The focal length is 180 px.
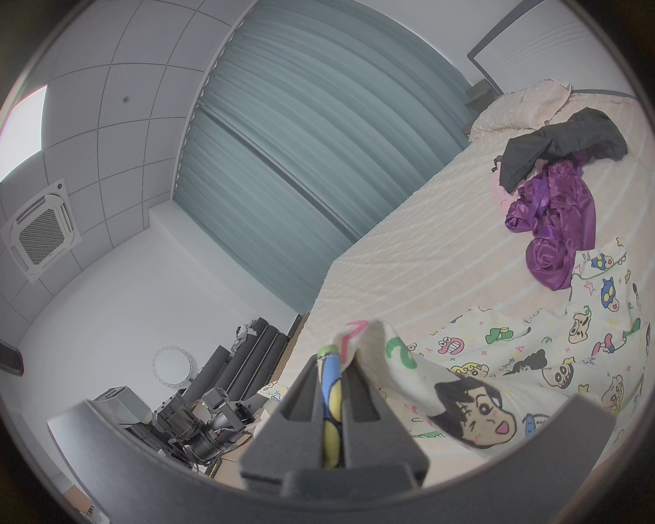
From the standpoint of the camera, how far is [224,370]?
1.631 metres

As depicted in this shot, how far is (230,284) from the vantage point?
7.451 ft

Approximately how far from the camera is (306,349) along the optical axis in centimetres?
82.0

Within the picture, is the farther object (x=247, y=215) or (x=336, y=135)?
(x=247, y=215)

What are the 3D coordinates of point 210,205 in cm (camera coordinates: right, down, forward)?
(-158.5, -76.4, 208.2)

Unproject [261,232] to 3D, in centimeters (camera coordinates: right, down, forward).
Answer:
(-79.3, -36.1, 205.5)

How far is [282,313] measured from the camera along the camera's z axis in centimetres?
254.3

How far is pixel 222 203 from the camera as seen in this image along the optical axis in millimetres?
2004

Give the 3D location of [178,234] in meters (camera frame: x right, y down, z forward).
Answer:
(-2.173, -0.405, 2.093)

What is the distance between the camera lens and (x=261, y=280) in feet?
8.331

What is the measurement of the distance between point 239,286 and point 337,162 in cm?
203.1

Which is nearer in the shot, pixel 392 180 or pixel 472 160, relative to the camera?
pixel 472 160

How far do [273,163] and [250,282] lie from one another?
1.676 meters

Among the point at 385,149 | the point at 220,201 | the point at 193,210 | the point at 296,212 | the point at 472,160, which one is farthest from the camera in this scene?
the point at 193,210

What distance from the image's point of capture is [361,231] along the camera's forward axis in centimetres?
170.1

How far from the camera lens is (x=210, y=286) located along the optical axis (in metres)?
2.275

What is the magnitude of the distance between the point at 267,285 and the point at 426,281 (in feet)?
7.860

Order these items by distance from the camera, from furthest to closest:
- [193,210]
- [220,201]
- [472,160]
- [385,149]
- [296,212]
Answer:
1. [193,210]
2. [220,201]
3. [296,212]
4. [385,149]
5. [472,160]

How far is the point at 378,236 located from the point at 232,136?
1.837m

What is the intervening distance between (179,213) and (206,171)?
0.997 meters

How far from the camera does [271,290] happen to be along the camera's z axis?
2.585 metres

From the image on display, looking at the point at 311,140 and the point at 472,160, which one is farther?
the point at 311,140

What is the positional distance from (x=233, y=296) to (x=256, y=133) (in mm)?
2006
